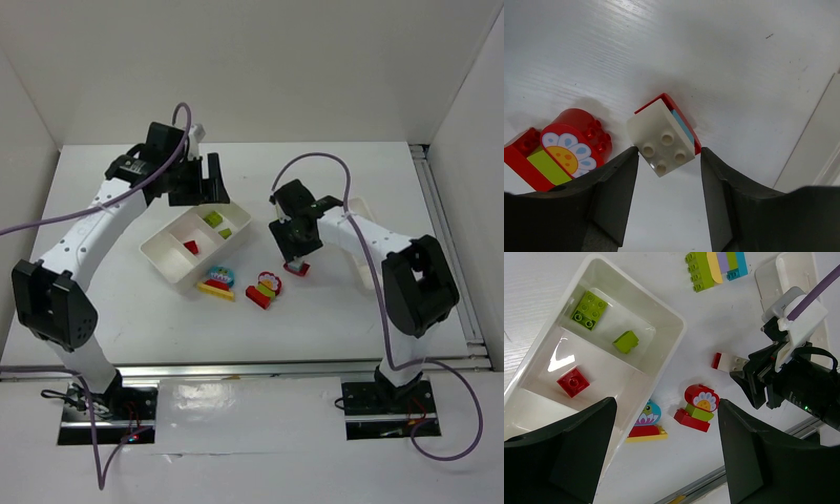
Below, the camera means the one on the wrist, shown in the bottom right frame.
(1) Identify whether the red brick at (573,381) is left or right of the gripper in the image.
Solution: Left
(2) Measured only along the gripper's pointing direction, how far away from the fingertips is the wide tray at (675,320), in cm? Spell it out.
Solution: Sixteen centimetres
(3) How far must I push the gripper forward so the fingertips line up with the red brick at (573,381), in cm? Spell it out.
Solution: Ten centimetres
